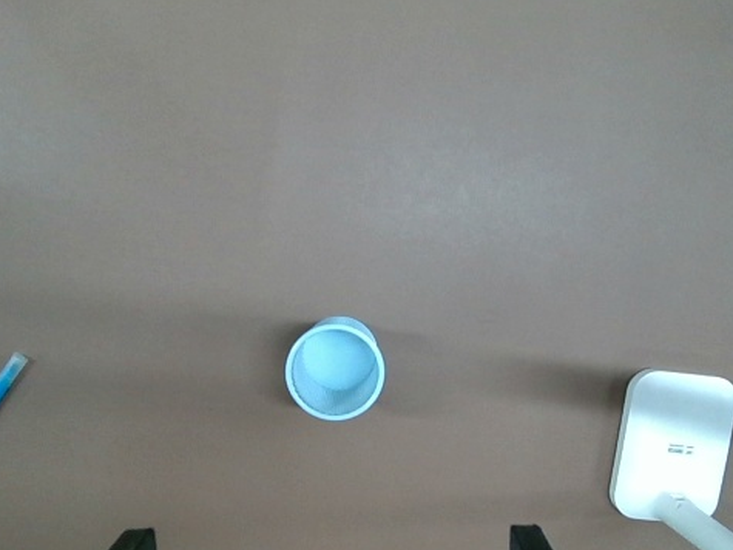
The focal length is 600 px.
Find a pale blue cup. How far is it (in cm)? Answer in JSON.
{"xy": [334, 366], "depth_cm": 63.1}
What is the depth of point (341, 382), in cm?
63.3
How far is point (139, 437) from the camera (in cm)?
64.9
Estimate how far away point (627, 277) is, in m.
0.64
